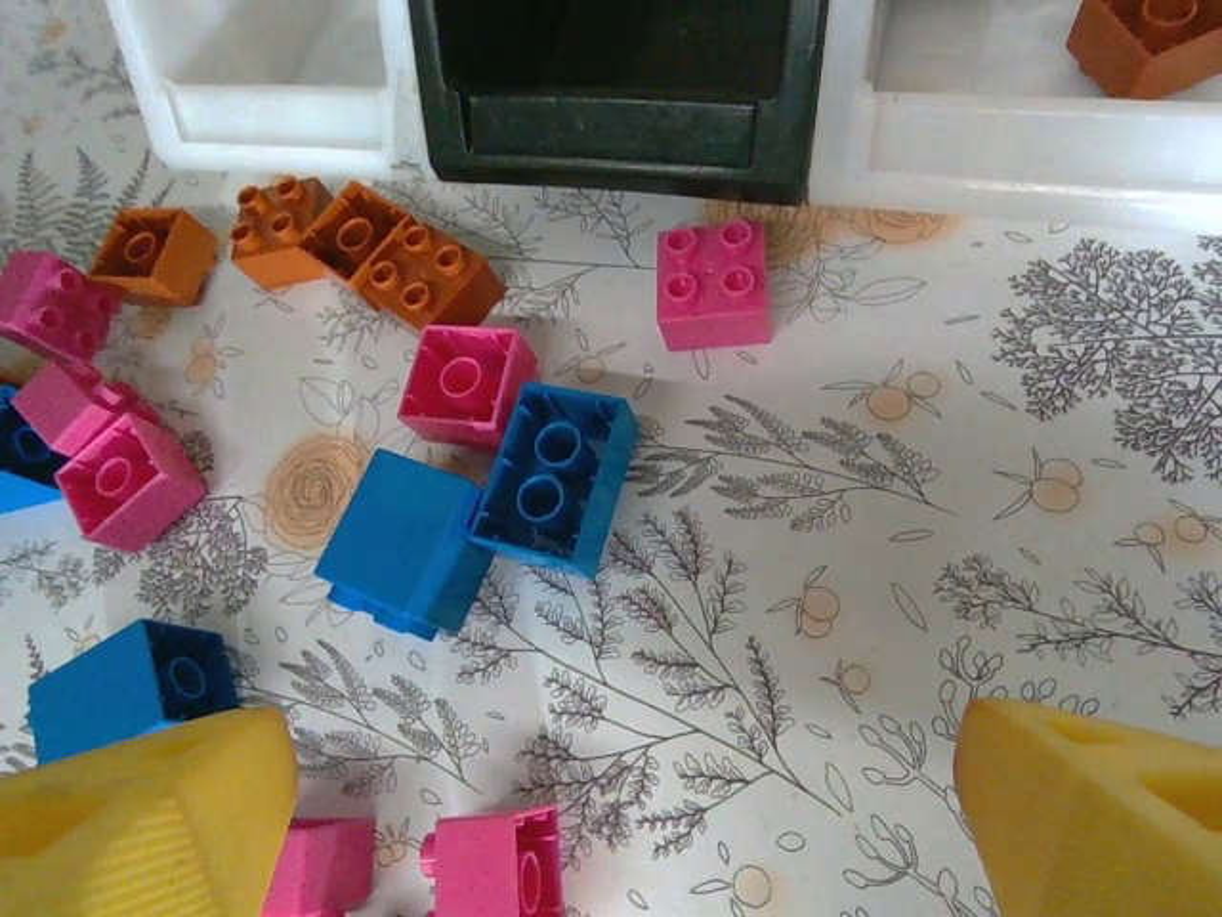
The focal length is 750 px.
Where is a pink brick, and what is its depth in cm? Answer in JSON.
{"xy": [711, 266], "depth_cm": 21.6}
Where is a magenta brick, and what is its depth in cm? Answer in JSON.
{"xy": [58, 314], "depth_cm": 27.3}
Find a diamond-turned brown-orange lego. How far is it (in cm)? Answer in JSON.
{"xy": [155, 258], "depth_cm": 27.4}
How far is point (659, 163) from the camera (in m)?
0.218
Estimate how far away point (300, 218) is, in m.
0.265
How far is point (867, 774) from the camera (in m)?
0.178
